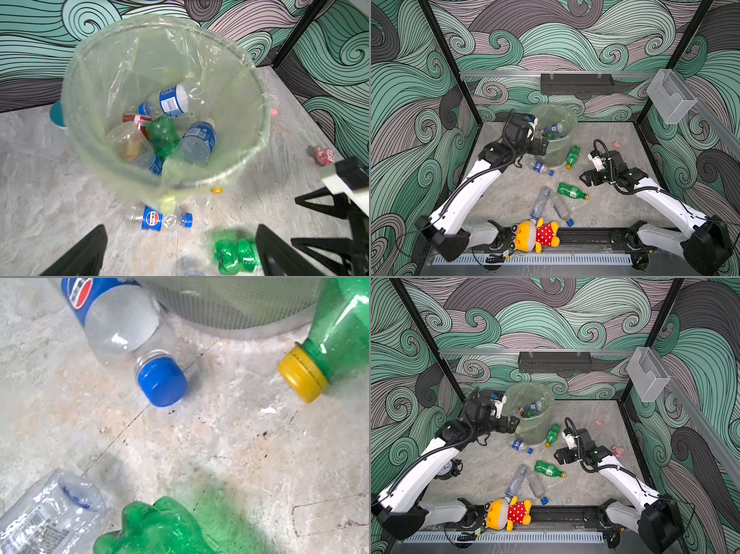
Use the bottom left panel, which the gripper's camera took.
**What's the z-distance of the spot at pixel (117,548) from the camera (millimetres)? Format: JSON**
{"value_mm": 213}

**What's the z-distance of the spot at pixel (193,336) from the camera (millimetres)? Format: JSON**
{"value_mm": 311}

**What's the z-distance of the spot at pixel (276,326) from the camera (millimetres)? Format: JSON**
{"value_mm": 258}

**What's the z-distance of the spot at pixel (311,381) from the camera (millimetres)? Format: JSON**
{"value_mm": 203}

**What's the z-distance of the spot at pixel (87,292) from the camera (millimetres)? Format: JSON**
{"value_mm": 296}

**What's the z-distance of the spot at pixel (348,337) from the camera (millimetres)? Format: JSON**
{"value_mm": 193}

